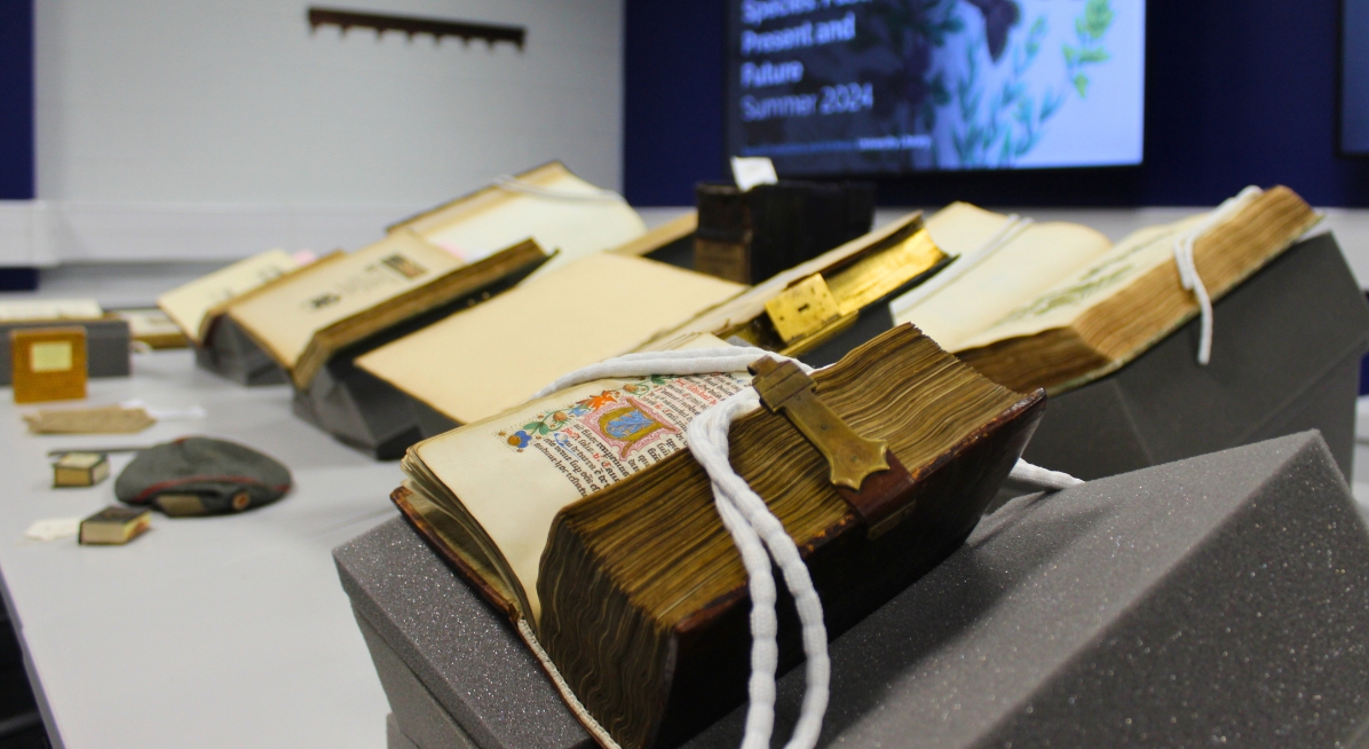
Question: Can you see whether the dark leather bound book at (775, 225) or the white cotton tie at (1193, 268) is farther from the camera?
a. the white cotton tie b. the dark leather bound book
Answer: b

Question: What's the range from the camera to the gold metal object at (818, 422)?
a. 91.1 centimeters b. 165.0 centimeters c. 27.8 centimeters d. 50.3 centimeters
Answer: d

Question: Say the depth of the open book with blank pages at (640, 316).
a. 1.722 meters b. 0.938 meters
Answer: b

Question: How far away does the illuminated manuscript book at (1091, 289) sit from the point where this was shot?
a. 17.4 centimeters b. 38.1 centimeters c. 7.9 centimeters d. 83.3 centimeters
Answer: d

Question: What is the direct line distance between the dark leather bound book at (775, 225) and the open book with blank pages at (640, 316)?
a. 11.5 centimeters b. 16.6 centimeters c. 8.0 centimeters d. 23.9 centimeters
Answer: d

